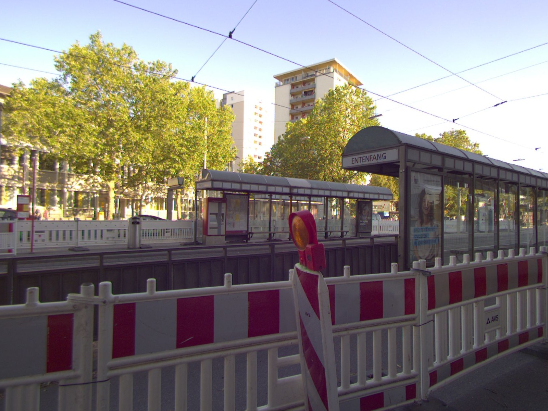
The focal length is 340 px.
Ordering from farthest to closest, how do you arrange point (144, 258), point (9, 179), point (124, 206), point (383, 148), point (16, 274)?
point (124, 206) → point (9, 179) → point (144, 258) → point (16, 274) → point (383, 148)

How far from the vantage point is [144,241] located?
13672 millimetres

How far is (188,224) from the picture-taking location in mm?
14742

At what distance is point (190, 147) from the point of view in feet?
108

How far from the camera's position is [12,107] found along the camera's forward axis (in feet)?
88.1

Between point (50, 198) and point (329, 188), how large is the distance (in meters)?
33.4

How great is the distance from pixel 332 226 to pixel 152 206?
3772 centimetres

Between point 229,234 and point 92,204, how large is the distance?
31681 millimetres

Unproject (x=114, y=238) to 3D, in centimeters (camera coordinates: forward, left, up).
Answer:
(1301, 610, -123)

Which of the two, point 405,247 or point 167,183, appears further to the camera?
point 167,183

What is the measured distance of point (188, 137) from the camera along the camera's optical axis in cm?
3296

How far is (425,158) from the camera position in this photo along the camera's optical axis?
6.86 metres

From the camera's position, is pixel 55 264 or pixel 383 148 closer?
pixel 383 148

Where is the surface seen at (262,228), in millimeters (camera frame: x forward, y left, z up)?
(17147, 593, -1111)

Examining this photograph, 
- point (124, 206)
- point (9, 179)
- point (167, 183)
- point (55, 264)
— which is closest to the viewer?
point (55, 264)

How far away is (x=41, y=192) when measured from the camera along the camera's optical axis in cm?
3610

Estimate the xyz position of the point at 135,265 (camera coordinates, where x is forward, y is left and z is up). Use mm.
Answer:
(9218, 3749, -1559)

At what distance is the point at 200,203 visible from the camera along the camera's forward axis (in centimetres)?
1479

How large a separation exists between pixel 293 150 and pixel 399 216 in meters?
48.3

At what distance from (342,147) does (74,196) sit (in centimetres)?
3983

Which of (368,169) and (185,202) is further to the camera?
(185,202)

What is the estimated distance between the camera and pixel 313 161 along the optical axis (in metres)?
47.2

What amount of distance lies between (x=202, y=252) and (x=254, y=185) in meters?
3.77
